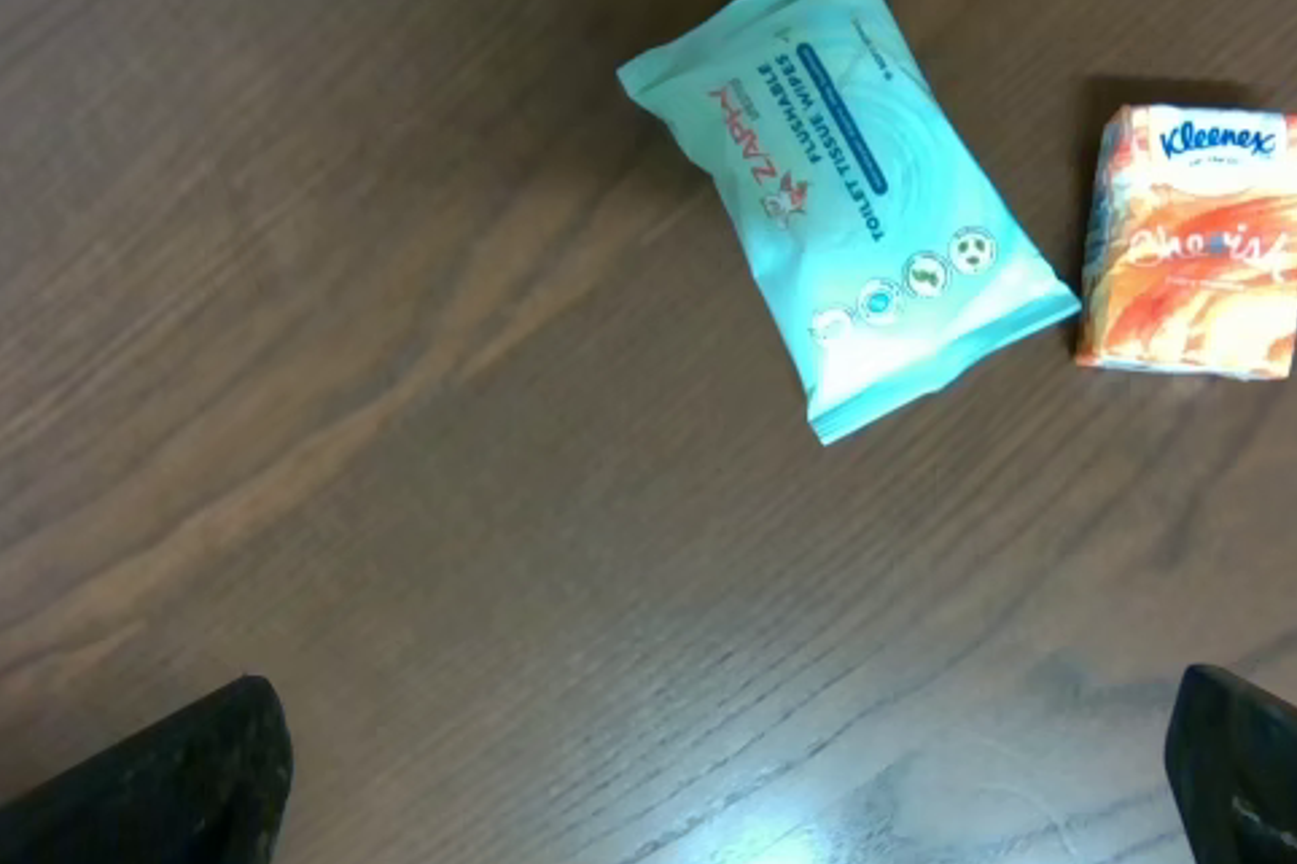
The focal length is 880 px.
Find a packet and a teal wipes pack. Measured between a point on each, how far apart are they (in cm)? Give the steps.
Packet: at (1209, 170), depth: about 23.9 cm
Teal wipes pack: at (902, 275), depth: about 25.1 cm
Offset across the image: about 8.7 cm
Depth offset = 25.1 - 23.9 = 1.2 cm
Distance = sqrt(offset across the image^2 + depth offset^2) = sqrt(8.7^2 + 1.2^2) = 8.8 cm
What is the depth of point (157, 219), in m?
0.301
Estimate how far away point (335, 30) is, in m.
0.297
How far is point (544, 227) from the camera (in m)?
0.288
